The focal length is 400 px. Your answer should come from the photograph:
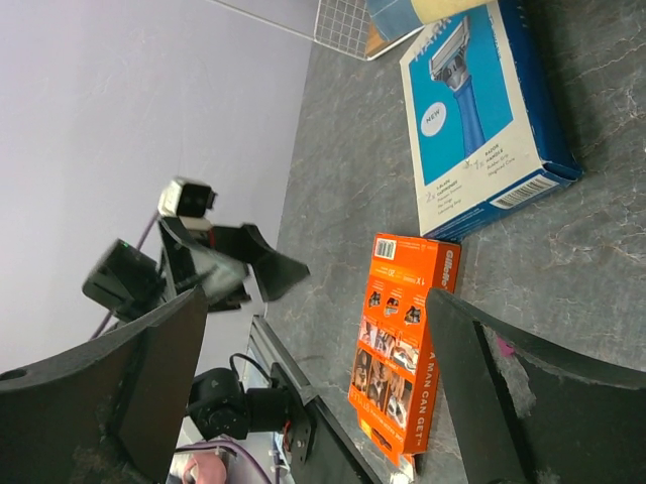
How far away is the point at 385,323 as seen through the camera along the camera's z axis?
14.17 inches

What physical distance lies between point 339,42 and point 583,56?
32.1 centimetres

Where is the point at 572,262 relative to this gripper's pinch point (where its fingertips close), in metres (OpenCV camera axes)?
(0.151, -0.009, 0.083)

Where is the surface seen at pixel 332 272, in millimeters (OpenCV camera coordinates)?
(15, 41, 540)

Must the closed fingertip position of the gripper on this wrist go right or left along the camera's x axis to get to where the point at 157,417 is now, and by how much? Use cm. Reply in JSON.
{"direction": "left", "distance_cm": 4.2}

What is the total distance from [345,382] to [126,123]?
0.623m

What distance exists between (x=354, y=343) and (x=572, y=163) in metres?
0.301

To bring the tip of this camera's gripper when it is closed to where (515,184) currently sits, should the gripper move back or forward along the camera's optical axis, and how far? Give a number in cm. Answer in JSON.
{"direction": "forward", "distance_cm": 8.8}

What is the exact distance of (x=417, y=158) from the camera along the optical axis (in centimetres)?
33.4

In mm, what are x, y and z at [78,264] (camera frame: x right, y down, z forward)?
(-467, 42, 751)

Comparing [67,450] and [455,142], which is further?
[455,142]

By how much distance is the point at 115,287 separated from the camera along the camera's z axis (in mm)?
436

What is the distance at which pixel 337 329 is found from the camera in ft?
1.653

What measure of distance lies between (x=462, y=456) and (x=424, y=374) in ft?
0.681

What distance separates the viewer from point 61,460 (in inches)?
2.63

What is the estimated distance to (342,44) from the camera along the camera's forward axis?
505mm

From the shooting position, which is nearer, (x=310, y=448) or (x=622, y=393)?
(x=622, y=393)

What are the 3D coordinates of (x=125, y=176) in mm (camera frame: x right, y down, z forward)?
(-377, -127, 757)

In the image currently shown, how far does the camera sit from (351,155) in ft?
1.744

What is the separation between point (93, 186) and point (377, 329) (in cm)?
63.6

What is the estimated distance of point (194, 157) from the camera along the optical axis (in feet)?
2.604

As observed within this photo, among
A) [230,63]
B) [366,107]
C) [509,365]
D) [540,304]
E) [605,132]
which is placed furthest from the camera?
[230,63]

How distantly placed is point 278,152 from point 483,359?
79.2cm

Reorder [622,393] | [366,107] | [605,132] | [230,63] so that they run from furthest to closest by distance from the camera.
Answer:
[230,63], [366,107], [605,132], [622,393]

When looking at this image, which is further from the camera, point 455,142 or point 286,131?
point 286,131

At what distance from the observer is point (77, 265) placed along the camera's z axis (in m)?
0.751

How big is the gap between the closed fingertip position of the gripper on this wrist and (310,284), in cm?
46.2
